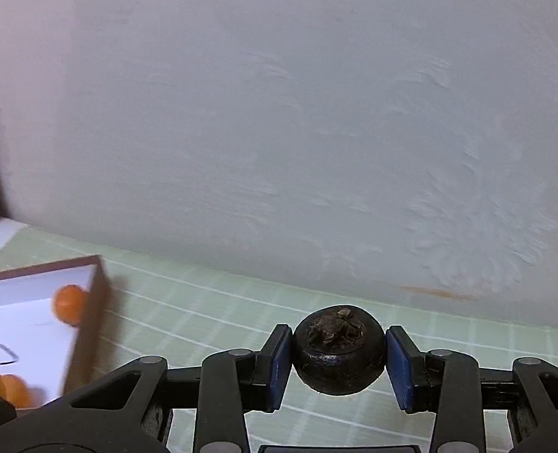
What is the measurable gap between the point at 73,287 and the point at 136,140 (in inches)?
7.06

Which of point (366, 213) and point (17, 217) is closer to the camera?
point (366, 213)

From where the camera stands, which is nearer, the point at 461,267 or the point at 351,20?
the point at 351,20

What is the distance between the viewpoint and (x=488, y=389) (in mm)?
80

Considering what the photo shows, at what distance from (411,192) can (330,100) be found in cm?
10.8

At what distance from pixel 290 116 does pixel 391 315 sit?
0.203m

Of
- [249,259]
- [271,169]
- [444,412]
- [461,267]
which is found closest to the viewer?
[444,412]

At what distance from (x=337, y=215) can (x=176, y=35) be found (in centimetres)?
24.3

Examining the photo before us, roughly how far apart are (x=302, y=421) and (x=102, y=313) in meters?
0.243

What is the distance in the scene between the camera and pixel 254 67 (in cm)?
34.8

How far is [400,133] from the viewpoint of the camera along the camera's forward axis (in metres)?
0.320

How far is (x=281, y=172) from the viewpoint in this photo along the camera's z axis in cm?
38.5

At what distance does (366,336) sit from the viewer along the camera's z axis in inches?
5.04

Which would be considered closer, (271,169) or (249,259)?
(271,169)

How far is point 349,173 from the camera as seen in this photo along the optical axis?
0.356m

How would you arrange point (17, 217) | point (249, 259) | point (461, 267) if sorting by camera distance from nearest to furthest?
point (461, 267)
point (249, 259)
point (17, 217)

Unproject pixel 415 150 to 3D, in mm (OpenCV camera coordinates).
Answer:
(113, -65, 321)

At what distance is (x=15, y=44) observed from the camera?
0.472 metres

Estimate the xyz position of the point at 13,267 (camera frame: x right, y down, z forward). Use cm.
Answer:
(-38.8, 5.4, 49.3)

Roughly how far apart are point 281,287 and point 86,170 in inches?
12.52

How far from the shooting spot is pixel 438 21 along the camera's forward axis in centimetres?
26.5

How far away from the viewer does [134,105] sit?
16.75 inches

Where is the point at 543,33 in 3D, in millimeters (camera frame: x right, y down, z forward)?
(192, -149, 231)
